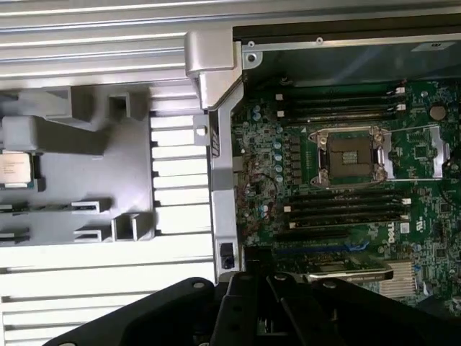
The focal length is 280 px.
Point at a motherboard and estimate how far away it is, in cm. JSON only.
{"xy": [348, 169], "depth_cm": 35.6}
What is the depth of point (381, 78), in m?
0.34
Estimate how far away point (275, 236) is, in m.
0.36
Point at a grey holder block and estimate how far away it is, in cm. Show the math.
Location: (26, 133)
Endpoints: (53, 152), (54, 122)
Span in the image = √((54 − 53)² + (152 − 122)²) = 30 px
Real span ≈ 2.7 cm
Distance from the camera = focal length × real span / span in the image = 280 × 2.7 / 30 = 25.2 cm
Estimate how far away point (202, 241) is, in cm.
37.6
